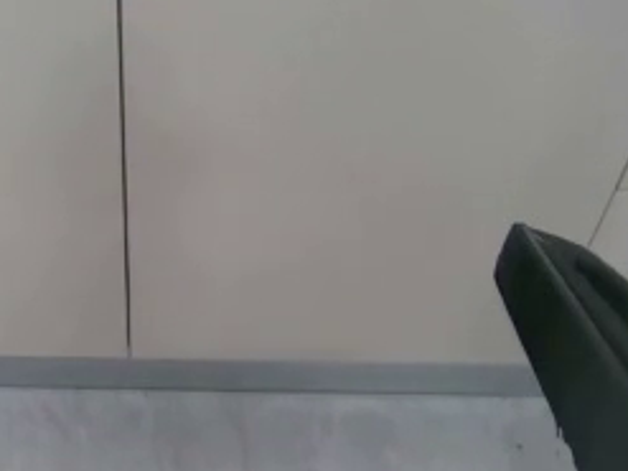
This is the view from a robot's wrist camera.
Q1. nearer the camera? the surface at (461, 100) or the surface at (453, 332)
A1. The surface at (461, 100)

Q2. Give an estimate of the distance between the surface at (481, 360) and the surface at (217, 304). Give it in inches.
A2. Approx. 11.4 in

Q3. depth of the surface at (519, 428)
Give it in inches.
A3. Approx. 38.5 in

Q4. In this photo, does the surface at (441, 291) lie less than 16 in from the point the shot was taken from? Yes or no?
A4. No

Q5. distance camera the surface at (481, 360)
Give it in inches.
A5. Approx. 35.6 in

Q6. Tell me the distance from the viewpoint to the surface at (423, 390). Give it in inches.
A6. Approx. 39.2 in

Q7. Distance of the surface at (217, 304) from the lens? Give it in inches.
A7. Approx. 31.7 in

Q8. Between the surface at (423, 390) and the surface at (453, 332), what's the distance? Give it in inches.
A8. Approx. 6.0 in

